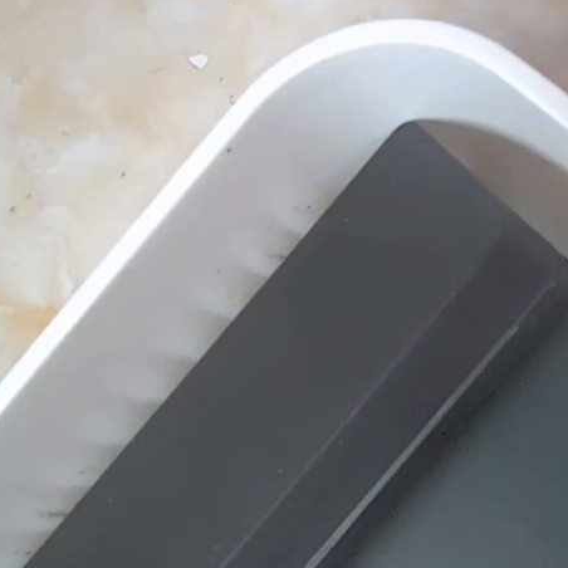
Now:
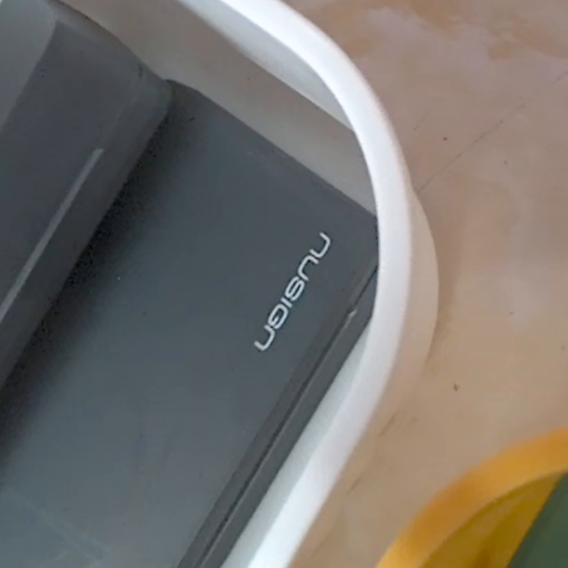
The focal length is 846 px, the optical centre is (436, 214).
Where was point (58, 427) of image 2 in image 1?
[412, 563]
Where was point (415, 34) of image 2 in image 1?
out of view
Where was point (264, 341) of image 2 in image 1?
out of view
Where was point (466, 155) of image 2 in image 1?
out of view
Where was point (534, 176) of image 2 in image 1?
out of view
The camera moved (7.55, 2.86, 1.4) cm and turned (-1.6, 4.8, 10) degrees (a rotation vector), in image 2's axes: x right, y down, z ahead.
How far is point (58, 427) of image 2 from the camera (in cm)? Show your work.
In image 1: (412, 563)
Lens distortion: small, but non-square pixels can throw off triangulation
Estimated depth ≈ 18.9 cm
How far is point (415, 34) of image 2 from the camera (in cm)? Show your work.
In image 1: out of view, so can't triangulate
Estimated depth ≈ 21.6 cm
